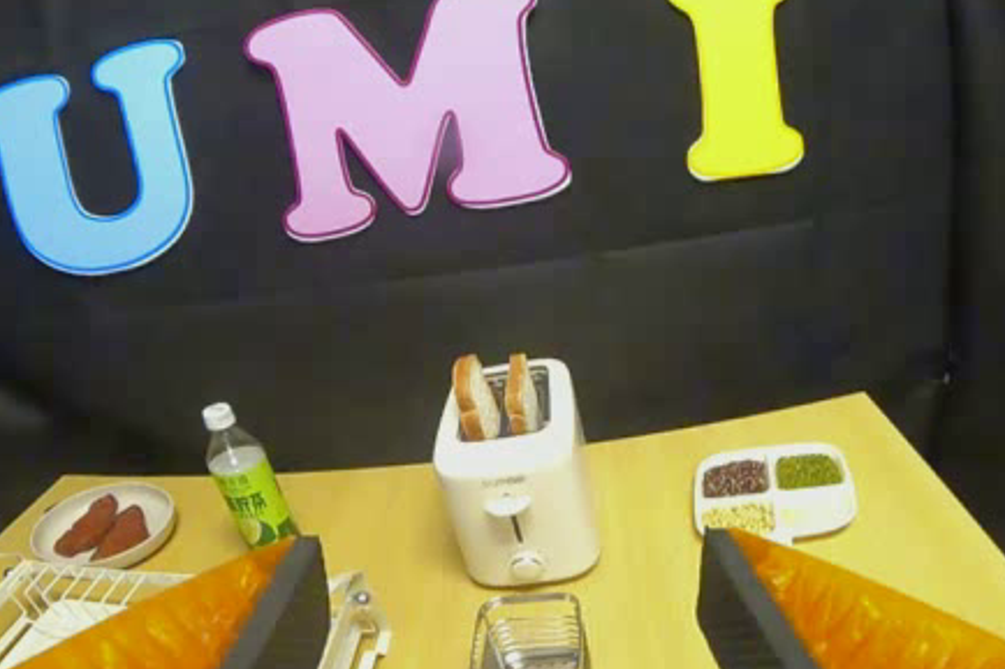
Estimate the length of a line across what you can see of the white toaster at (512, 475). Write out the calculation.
Real span ~ 11.7 cm
Edge pixels: (439, 487), (581, 464)
Apparent span = sqrt((581 - 439)**2 + (487 - 464)**2) = 144 px
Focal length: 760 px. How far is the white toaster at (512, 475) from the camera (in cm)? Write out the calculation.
Depth = focal length * real span / apparent span = 760 * 11.7 / 144 = 61.8 cm
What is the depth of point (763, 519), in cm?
63.0
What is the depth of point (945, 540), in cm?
54.2
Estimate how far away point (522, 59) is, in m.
0.857
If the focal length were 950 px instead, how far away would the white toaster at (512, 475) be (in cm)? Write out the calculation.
Depth = focal length * real span / apparent span = 950 * 11.7 / 144 = 77.2 cm
